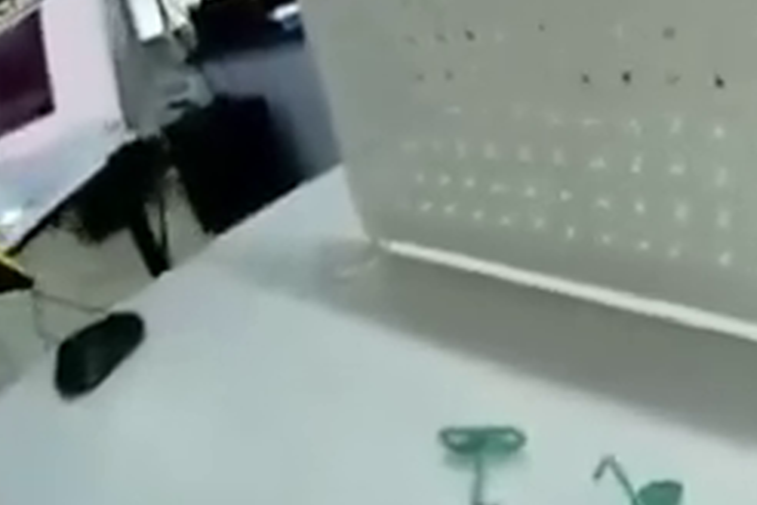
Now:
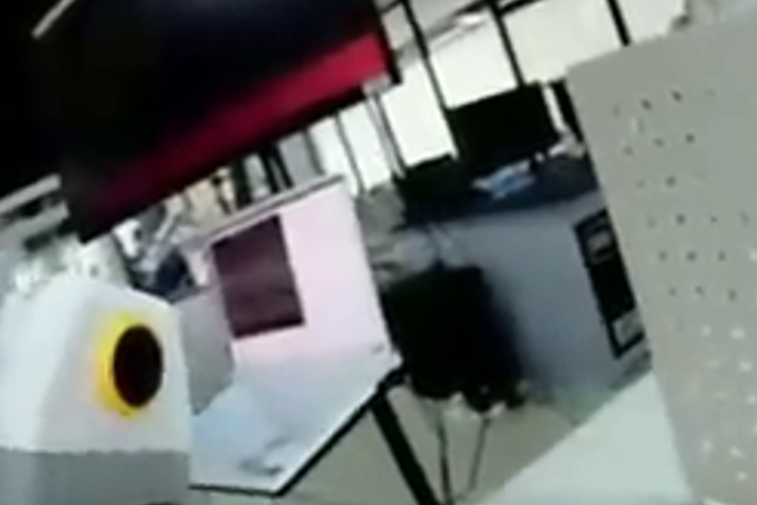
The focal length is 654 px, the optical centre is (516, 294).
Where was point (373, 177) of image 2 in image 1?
[177, 12]
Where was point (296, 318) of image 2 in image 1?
[48, 106]
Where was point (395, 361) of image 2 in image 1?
[129, 139]
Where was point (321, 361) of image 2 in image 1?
[64, 142]
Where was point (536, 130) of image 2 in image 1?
out of view
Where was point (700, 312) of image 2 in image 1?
[348, 31]
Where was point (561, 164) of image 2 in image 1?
out of view
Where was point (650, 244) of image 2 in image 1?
out of view
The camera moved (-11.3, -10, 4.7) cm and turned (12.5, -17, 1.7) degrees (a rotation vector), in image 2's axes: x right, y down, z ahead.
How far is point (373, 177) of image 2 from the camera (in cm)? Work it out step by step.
In image 1: (177, 12)
Lens distortion: too large to triangulate
Estimated depth ~ 582.8 cm
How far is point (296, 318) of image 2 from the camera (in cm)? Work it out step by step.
In image 1: (48, 106)
Lens distortion: too large to triangulate
Estimated depth ~ 85.9 cm
